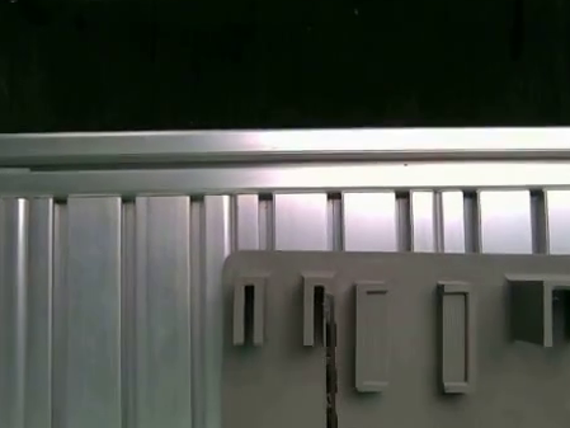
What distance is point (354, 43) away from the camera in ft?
3.696

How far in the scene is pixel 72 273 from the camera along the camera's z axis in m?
0.287

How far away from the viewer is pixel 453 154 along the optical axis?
0.294m

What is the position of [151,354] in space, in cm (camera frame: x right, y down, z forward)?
(-7.5, 8.0, 28.1)

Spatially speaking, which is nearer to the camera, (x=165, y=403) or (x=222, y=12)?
(x=165, y=403)

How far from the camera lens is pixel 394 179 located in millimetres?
292

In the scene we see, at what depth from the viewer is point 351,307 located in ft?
0.901

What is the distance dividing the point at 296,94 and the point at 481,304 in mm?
893

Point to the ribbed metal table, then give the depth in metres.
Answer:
(60, 361), 0.281 metres

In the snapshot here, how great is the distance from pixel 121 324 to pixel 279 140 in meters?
0.138

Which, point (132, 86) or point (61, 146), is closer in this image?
point (61, 146)

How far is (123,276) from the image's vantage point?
28.7 centimetres

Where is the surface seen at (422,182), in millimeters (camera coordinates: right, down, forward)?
(80, -18, 292)

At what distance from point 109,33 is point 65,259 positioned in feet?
3.214

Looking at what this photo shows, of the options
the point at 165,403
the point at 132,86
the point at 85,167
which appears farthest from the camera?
the point at 132,86

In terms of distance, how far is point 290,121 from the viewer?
1.102 m

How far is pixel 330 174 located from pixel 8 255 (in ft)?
0.625

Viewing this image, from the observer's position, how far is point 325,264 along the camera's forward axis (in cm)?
28.0
